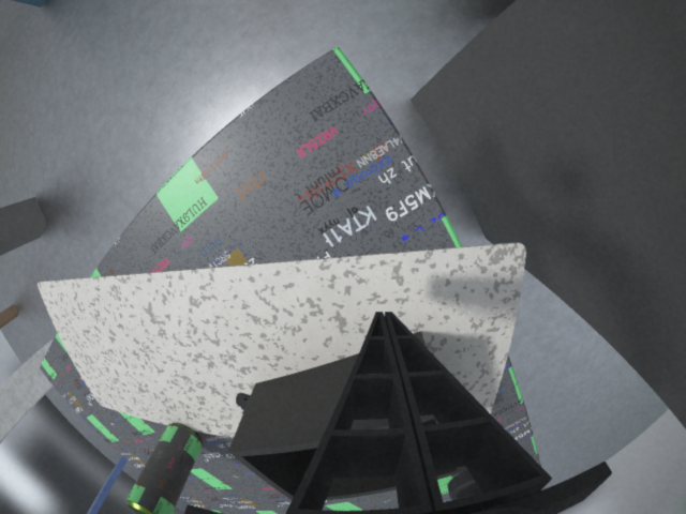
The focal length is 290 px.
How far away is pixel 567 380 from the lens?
1.428m

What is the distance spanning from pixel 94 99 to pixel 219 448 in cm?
170.1

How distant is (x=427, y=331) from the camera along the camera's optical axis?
217 mm

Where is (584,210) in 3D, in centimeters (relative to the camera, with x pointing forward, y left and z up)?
(35.9, -39.8, 7.7)

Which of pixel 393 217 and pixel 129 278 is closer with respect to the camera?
pixel 393 217

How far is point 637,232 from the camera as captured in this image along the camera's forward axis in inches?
9.66

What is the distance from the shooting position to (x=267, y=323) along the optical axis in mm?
222

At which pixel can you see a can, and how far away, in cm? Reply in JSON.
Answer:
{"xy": [165, 471], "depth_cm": 21.8}

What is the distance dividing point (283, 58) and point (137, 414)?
1180 mm

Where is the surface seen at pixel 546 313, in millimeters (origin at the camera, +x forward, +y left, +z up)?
(1253, -1070, -296)

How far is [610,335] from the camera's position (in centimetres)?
40.5

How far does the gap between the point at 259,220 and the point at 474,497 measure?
0.191 meters

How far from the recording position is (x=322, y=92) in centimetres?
16.4

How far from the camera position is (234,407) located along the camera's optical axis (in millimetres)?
263

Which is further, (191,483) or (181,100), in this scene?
(181,100)

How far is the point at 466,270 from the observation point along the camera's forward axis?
198mm

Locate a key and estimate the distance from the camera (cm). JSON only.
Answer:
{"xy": [242, 401], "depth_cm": 25.3}

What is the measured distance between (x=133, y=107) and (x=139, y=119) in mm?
81
